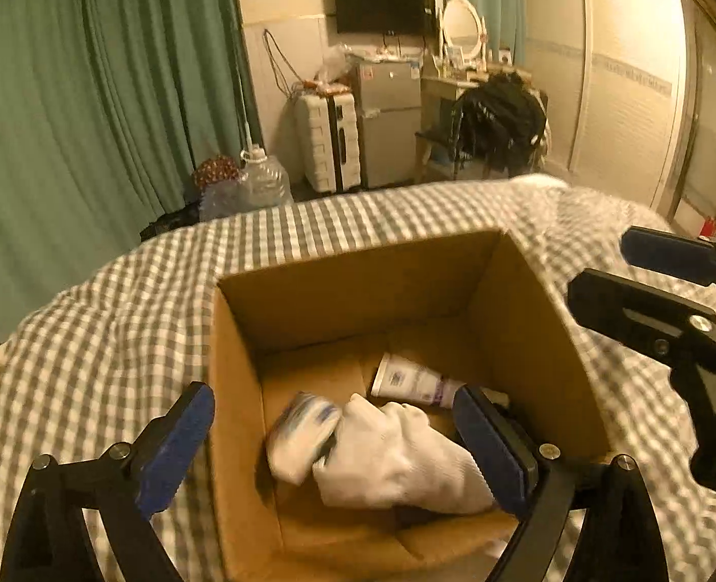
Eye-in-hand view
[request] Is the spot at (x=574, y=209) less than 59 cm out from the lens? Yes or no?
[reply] yes
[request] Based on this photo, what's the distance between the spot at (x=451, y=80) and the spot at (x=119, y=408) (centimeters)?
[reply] 213.4 cm
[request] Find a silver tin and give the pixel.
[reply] I can't find the silver tin in this picture.
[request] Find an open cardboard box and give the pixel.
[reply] (x=346, y=282)
